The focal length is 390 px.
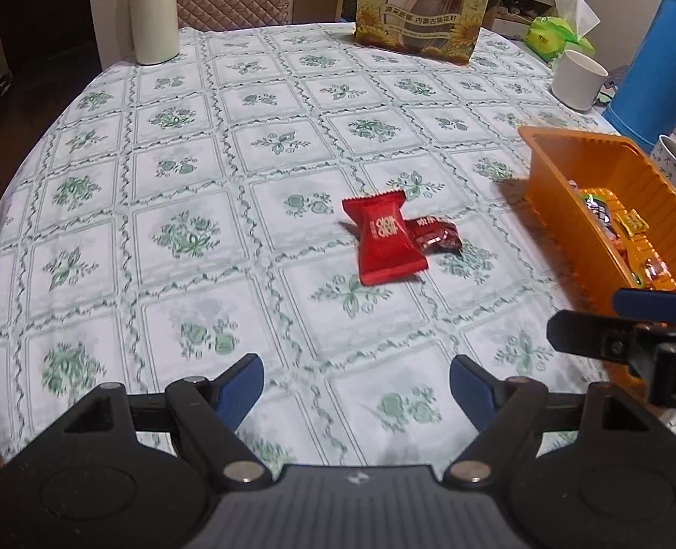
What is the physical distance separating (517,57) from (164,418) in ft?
2.591

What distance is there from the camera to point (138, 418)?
86 millimetres

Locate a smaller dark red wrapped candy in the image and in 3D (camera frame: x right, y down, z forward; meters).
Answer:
(438, 234), at (0.077, -0.030, 0.288)

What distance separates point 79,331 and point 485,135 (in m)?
0.444

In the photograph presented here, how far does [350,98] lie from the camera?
0.418m

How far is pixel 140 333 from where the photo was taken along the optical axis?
231mm

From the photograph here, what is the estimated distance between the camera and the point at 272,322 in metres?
0.248

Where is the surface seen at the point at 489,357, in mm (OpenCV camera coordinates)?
(104, 57, 248)

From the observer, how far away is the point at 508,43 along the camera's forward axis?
62.9cm

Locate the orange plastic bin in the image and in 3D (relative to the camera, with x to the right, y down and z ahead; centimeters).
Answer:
(555, 187), at (18.7, -7.5, 29.1)

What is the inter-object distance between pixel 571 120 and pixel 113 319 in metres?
0.633

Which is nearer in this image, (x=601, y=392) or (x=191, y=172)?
(x=601, y=392)

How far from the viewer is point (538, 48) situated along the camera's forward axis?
65.2cm

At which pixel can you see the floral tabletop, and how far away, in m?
(171, 156), 0.331 m

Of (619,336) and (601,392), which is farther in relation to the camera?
(619,336)

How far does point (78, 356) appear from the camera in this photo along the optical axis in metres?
0.214

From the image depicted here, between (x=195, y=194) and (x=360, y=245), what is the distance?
14.3cm

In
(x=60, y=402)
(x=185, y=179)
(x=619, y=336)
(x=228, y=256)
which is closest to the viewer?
(x=619, y=336)

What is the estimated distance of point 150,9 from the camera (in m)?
0.374

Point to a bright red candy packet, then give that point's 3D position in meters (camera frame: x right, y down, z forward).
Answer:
[386, 236], at (0.034, -0.027, 0.268)

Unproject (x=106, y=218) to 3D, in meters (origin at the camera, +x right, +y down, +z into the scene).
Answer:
(-0.193, -0.046, 0.279)
